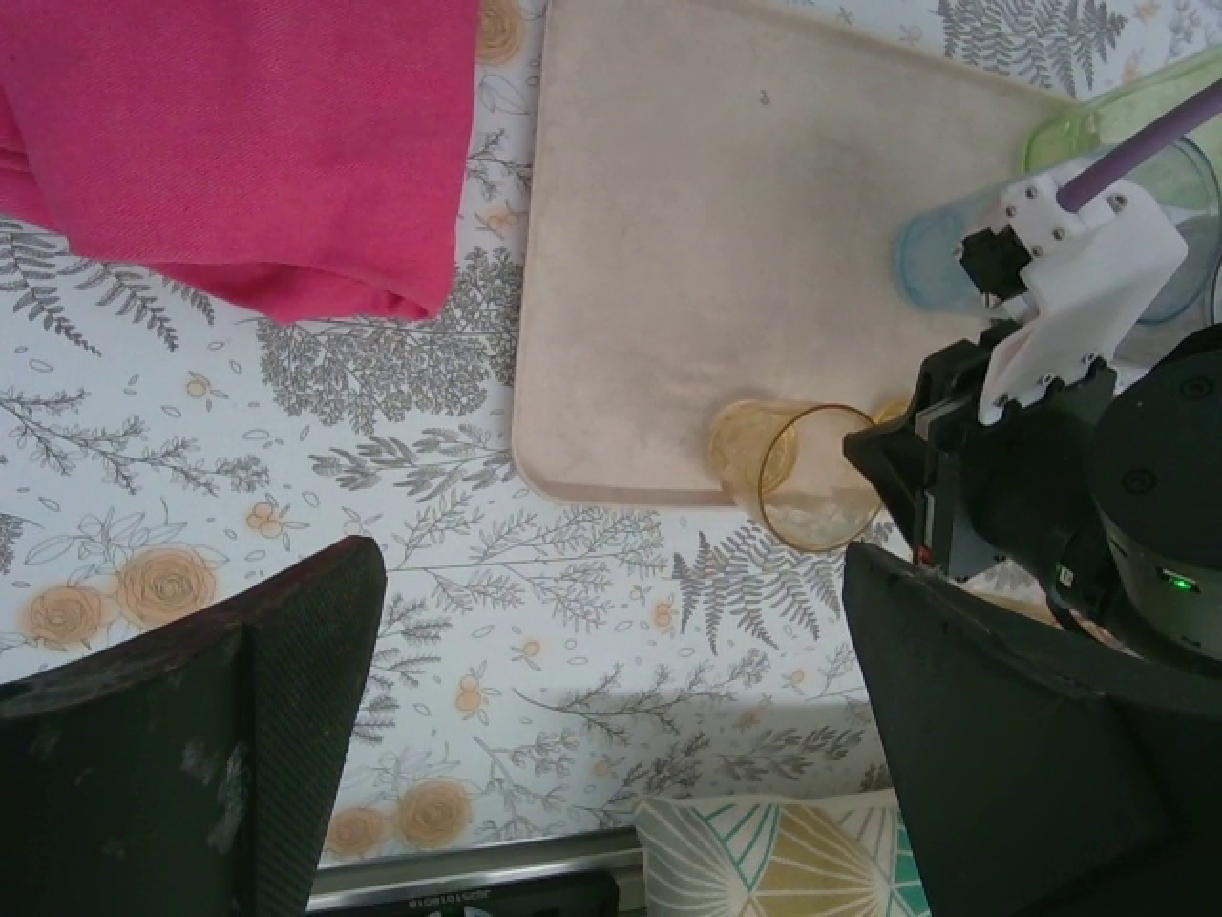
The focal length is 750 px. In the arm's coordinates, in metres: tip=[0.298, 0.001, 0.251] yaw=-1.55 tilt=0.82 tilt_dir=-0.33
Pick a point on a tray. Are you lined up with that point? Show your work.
Tray: at (726, 230)
Going straight down, the gripper lands at: (447, 448)
Offset right in the image: about 0.153 m
Offset up in the image: about 0.115 m
Image right, in the arm's axes = (cos(yaw), sin(yaw)) = (cos(-1.55), sin(-1.55)) = (0.021, -1.000)
Image up, in the arm's axes = (-sin(yaw), cos(yaw)) = (1.000, 0.021)
Move = offset right * image right + offset up * image up = 0.153 * (0.021, -1.000) + 0.115 * (1.000, 0.021) = (0.118, -0.151) m
Target = tip + move = (0.298, 0.001) + (0.118, -0.151) = (0.416, -0.150) m
Distance to move = sqrt(0.118^2 + (-0.151)^2) = 0.192 m
Lined up (within 0.02 m)? 0.192 >= 0.02, so no
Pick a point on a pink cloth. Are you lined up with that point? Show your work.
Pink cloth: at (230, 134)
Going straight down, the gripper lands at: (447, 448)
Offset right in the image: about -0.086 m
Offset up in the image: about 0.127 m
Image right, in the arm's axes = (cos(yaw), sin(yaw)) = (cos(-1.55), sin(-1.55)) = (0.021, -1.000)
Image up, in the arm's axes = (-sin(yaw), cos(yaw)) = (1.000, 0.021)
Move = offset right * image right + offset up * image up = -0.086 * (0.021, -1.000) + 0.127 * (1.000, 0.021) = (0.125, 0.089) m
Target = tip + move = (0.298, 0.001) + (0.125, 0.089) = (0.423, 0.090) m
Distance to move = sqrt(0.125^2 + 0.089^2) = 0.153 m
Lined up (within 0.02 m)? 0.153 >= 0.02, so no
